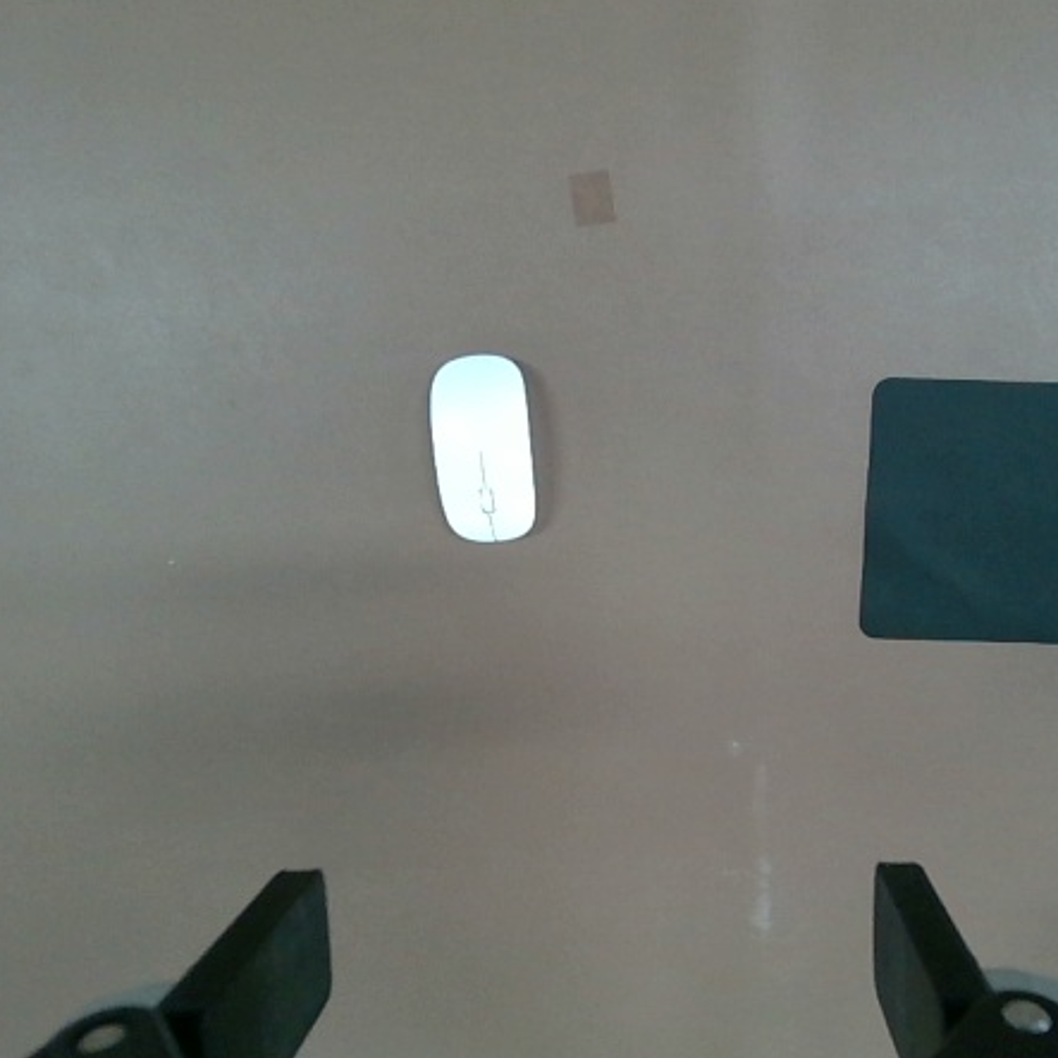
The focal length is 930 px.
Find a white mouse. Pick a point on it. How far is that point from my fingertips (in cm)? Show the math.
Where the fingertips would meet: at (606, 883), depth ≈ 16.4 cm
White mouse: at (478, 404), depth ≈ 55.7 cm
Forward = object depth - fingertip depth = 55.7 - 16.4 = 39.3 cm
Right of the fingertips ≈ -10.1 cm
Down from the fingertips ≈ -13.9 cm
Distance = √(forward² + right² + down²) = √(39.3² + (-10.1)² + (-13.9)²) = 42.9 cm
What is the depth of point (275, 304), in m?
0.552
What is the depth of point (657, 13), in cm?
51.9
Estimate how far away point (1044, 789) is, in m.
0.605
